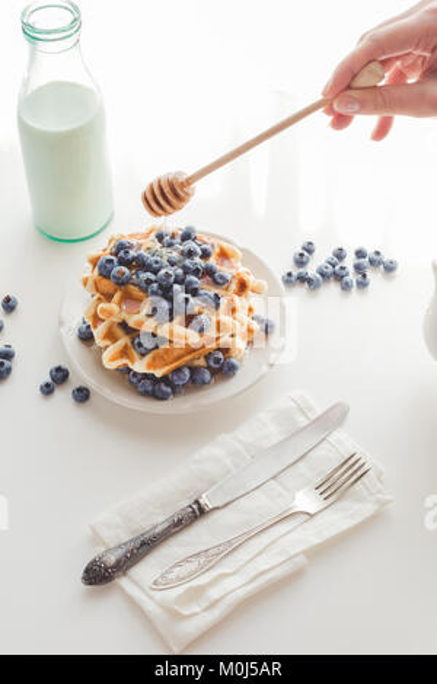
Edge to edge, the white ceramic plate spans 16.1 centimetres.
Of the silver fork and the silver knife, the bigger one in real life is the silver knife.
The width of the waffle seen at [179, 326] is 12.6 centimetres.
The depth at the white napkin seen at [233, 520] is 90.2 centimetres.
The distance from the camera to the silver knife is 90.8 centimetres.
